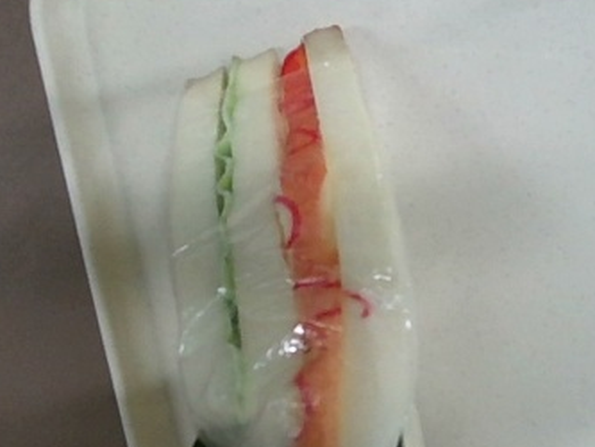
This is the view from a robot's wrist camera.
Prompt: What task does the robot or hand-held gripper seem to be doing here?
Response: It seems to be picking up or placing a wrapped item on a pale surface.

Prompt: camera distance: the sandwich near (290, 312) less than point (100, 192)? (yes/no)
Response: Yes.

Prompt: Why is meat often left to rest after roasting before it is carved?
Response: Resting helps the meat keep its juices when it is cut.

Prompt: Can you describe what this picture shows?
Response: A plastic-wrapped sandwich with white bread and layers of green and red filling sits on a whitish tray-like surface, with dark gripper tips just visible at the bottom edge.

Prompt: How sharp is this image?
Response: Slightly blurry and grainy

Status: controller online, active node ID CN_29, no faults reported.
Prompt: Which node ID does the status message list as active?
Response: CN_29

